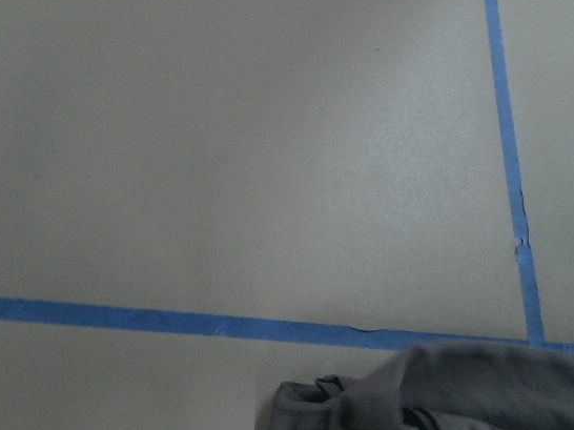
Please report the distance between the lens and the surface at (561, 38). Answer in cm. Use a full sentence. From the viewpoint of this photo, the surface at (561, 38) is 34.5cm away.
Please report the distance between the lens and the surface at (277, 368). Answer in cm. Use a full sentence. From the viewpoint of this photo, the surface at (277, 368) is 23.2cm away.
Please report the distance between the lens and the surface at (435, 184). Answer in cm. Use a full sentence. From the viewpoint of this photo, the surface at (435, 184) is 28.3cm away.
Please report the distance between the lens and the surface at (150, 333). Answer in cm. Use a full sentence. From the viewpoint of this photo, the surface at (150, 333) is 22.9cm away.
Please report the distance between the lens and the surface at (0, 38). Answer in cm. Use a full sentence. From the viewpoint of this photo, the surface at (0, 38) is 27.4cm away.
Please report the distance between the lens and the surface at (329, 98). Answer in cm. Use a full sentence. From the viewpoint of this photo, the surface at (329, 98) is 29.4cm away.
